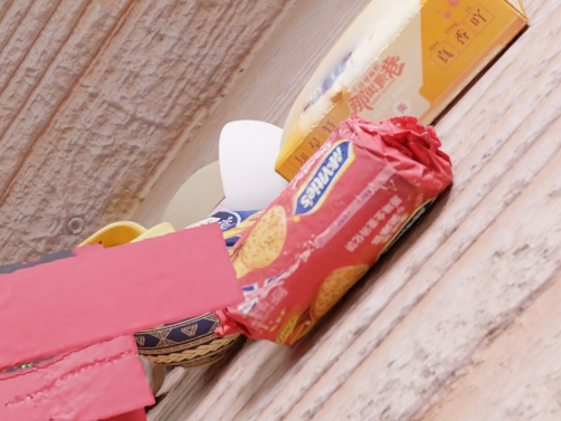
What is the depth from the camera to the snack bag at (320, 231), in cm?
62.9
